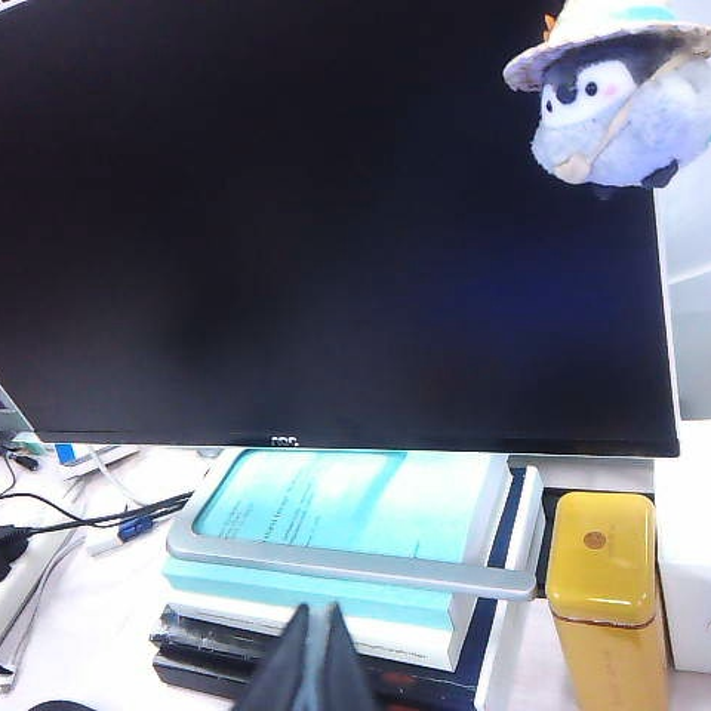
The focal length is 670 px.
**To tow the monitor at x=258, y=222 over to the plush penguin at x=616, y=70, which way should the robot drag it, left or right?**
right

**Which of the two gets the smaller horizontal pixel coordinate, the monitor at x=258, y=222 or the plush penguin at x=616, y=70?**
the monitor

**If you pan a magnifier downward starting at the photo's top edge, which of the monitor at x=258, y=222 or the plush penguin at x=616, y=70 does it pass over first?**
the plush penguin

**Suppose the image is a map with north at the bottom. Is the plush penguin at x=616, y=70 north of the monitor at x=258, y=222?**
no

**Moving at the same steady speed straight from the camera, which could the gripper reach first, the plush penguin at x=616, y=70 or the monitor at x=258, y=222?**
the plush penguin

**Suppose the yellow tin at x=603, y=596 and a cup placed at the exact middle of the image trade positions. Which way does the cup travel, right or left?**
right

